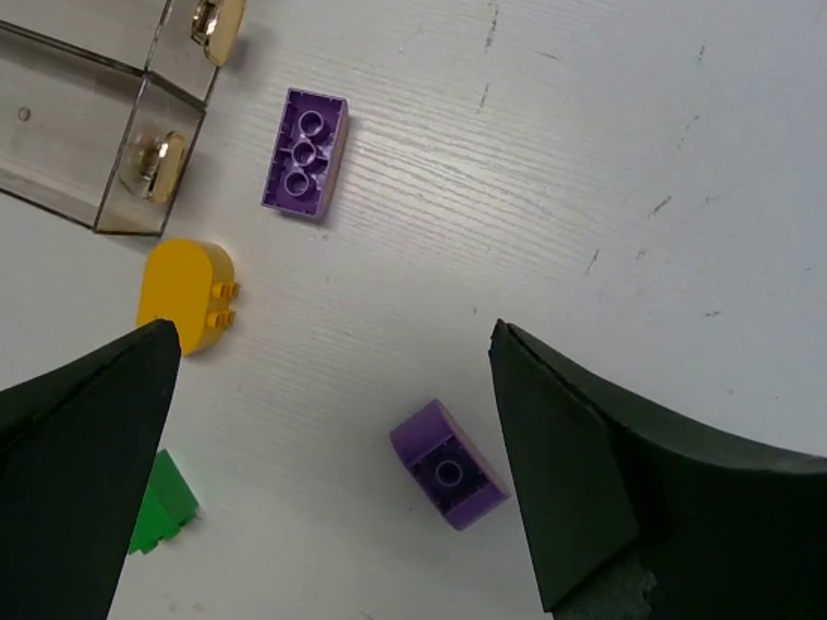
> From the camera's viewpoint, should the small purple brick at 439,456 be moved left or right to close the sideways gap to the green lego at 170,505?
left
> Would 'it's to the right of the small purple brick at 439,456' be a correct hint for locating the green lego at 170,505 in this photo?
no
